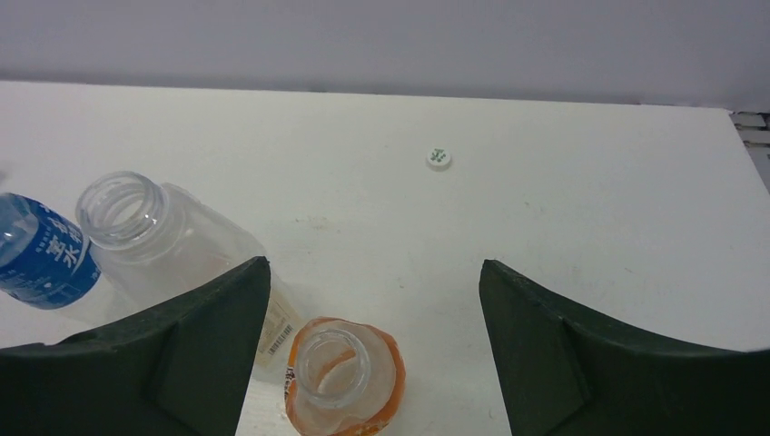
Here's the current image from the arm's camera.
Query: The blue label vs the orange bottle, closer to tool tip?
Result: The orange bottle
